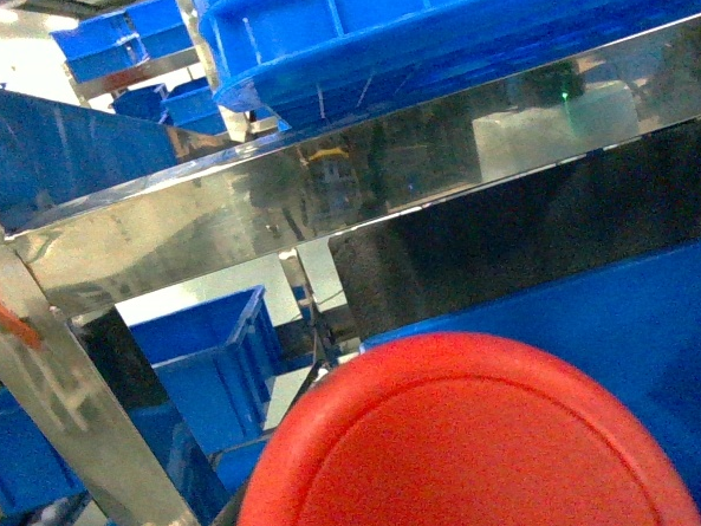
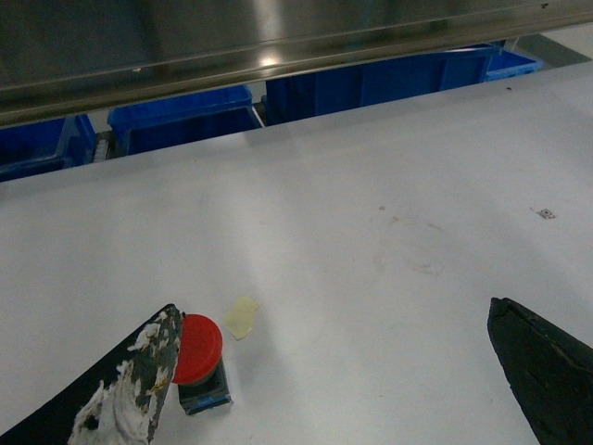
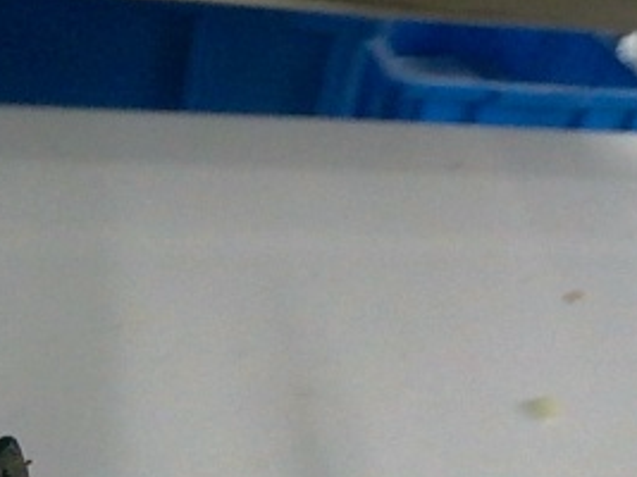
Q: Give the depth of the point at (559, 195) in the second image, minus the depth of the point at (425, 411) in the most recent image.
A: 2.4 inches.
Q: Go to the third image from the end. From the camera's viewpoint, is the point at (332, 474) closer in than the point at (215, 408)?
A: Yes.
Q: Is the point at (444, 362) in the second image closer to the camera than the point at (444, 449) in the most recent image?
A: Yes.
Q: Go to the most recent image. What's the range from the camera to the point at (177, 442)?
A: Approx. 11.4 inches.
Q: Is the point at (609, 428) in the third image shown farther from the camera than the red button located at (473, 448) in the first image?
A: Yes.
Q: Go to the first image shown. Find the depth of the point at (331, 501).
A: Approx. 3.1 inches.
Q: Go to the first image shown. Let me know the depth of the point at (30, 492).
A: Approx. 28.0 inches.
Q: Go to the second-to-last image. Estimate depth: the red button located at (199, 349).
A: Approx. 7.8 inches.
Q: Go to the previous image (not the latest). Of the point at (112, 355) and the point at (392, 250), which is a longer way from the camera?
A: The point at (392, 250).
